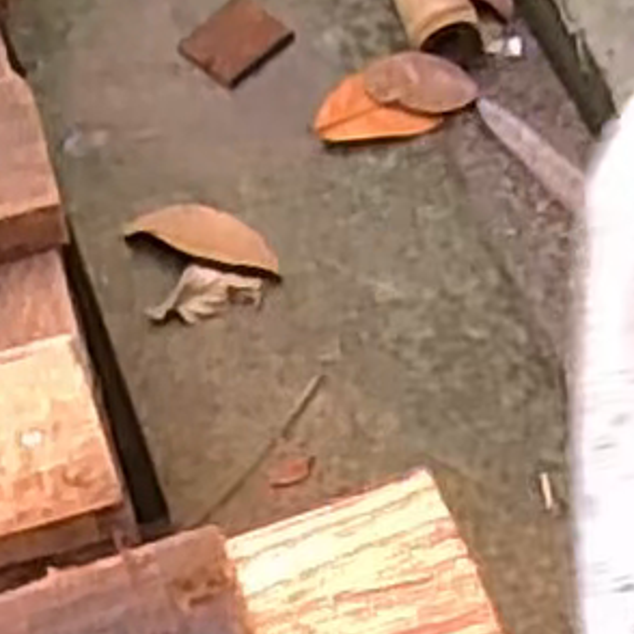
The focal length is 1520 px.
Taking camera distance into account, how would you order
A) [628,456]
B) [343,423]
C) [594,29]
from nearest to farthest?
[628,456], [343,423], [594,29]

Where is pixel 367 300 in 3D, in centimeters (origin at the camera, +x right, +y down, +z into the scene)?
(3.2, -1.0, 96.7)

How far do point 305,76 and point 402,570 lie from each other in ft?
2.437

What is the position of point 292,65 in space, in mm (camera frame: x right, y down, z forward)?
(-18, -177, 1075)

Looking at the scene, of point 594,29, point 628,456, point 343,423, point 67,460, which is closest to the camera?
point 628,456

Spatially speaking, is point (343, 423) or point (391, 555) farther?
point (343, 423)

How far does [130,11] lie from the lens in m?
1.121

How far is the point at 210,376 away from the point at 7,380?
506 millimetres

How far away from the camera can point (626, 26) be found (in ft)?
3.303

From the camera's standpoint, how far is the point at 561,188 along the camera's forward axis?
1.019m

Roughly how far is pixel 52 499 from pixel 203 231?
0.588 meters

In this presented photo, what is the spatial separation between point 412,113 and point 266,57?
11.8 cm

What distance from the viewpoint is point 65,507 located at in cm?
41.0

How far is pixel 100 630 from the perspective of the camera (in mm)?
346

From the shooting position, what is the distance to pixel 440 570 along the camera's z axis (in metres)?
0.363

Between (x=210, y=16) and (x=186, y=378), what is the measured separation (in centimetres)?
30.7

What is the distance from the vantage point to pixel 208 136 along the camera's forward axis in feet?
3.421

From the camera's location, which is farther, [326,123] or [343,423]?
[326,123]

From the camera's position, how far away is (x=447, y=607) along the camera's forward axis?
1.177ft

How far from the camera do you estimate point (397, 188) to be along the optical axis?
1.012 metres

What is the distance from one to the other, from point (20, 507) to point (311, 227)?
604mm

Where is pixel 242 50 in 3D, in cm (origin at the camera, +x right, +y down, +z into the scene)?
(-5.3, -18.8, 107.4)

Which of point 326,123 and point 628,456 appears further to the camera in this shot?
point 326,123
